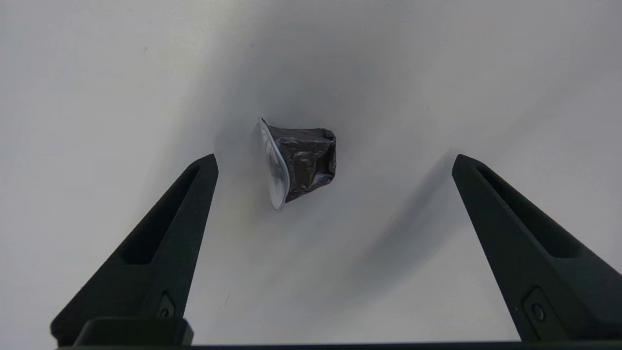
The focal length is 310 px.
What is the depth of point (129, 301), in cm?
6.5
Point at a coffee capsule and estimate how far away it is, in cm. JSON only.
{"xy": [299, 162], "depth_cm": 11.1}
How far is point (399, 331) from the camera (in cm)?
20.0
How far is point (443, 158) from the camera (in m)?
0.133
